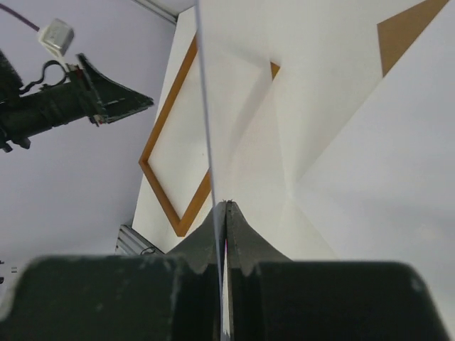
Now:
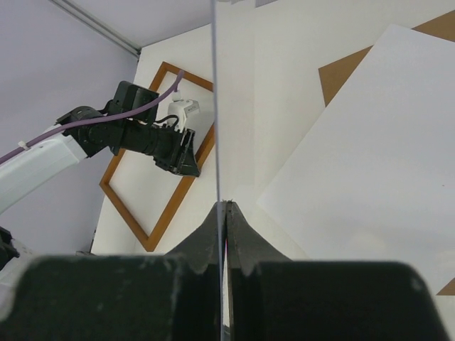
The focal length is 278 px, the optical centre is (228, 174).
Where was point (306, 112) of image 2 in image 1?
[356, 85]
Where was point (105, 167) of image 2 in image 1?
[145, 143]
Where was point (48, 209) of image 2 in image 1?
[93, 185]
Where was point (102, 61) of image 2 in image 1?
[139, 33]
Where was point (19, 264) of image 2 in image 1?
[48, 248]
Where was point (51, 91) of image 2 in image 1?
hidden
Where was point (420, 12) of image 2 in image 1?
out of view
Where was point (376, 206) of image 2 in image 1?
[444, 215]
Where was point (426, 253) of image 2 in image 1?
out of view
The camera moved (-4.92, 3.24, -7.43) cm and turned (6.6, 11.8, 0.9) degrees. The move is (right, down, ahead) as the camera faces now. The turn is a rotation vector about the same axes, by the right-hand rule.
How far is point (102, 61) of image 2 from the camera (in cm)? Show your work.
Match in image 1: (139, 33)
Lens distortion: small
Corrected for the turn = (139, 33) rotated by (-6.6, -11.8, -0.9) degrees = (75, 62)
Disparity in x = 75 - 102 = -27 px
Pixels from centre = 75 - 228 = -153 px
Depth = (focal length * move right - pixels from centre * move ahead) / disparity = (278 * (-4.92) - (-153) * (-7.43)) / (-27) = (-1367.76 - 1136.79) / (-27) = -2504.55 / (-27) = 92.8 cm
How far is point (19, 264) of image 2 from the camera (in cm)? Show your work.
Match in image 1: (48, 248)
Lens distortion: small
Corrected for the turn = (48, 248) rotated by (-6.6, -11.8, -0.9) degrees = (-57, 305)
Disparity in x = -57 - 19 = -76 px
Pixels from centre = -57 - 228 = -285 px
Depth = (focal length * move right - pixels from centre * move ahead) / disparity = (278 * (-4.92) - (-285) * (-7.43)) / (-76) = (-1367.76 - 2117.55) / (-76) = -3485.31 / (-76) = 45.9 cm
